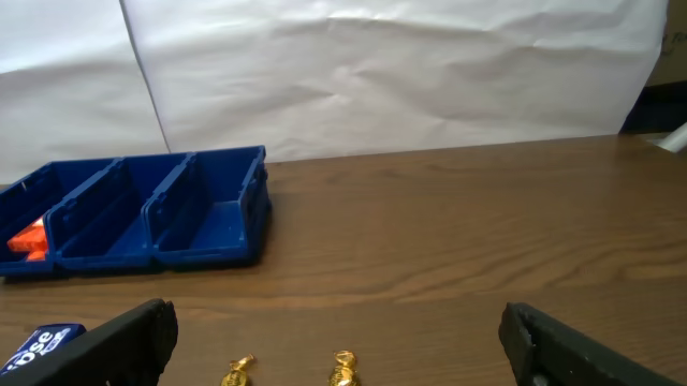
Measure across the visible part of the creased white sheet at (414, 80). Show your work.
Actual size ≈ 79.6 cm
Opposite edges: (149, 80), (645, 80)
Apparent size = 645 - 149 = 496 px
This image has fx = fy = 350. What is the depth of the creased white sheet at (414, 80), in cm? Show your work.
Distance from the camera = focal length × actual size / apparent size = 350 × 79.6 / 496 = 56.2 cm
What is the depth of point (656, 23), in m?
0.533
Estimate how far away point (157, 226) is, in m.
0.357
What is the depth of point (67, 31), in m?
0.495
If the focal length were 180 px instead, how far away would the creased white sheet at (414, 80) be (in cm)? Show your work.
Distance from the camera = focal length × actual size / apparent size = 180 × 79.6 / 496 = 28.9 cm
